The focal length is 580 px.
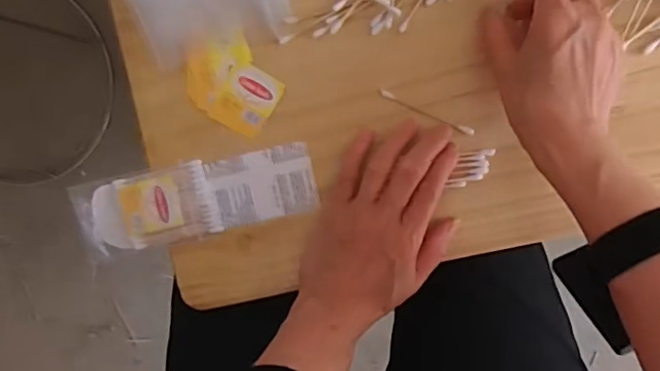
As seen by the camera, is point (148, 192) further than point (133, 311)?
No

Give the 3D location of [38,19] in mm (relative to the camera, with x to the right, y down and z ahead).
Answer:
(-496, -281, 988)

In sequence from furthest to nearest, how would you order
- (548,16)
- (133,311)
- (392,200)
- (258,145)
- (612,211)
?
1. (133,311)
2. (258,145)
3. (392,200)
4. (548,16)
5. (612,211)

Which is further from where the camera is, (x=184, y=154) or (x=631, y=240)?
(x=184, y=154)

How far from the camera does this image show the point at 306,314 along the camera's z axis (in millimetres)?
405

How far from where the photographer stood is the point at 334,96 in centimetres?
43.6

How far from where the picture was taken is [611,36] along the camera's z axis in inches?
13.92

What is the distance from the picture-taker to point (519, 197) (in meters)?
0.429

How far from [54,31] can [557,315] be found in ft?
3.070

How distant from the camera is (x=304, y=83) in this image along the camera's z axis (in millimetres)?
439

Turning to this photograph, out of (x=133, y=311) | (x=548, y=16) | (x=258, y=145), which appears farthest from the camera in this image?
(x=133, y=311)

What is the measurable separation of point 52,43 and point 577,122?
942 millimetres

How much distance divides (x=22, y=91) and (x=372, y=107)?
816 mm

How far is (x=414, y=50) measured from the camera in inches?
16.67

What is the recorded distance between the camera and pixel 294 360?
36.2 centimetres

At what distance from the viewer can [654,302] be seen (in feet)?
0.962

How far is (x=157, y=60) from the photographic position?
0.435 meters

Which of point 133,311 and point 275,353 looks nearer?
point 275,353

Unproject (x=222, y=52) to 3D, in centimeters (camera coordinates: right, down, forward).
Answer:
(-8.0, -9.9, 43.5)

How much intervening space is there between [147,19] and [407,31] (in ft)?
0.622

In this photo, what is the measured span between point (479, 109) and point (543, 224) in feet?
0.320

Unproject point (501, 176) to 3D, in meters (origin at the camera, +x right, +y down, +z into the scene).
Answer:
(0.127, -0.006, 0.429)

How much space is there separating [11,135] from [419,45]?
2.805 feet
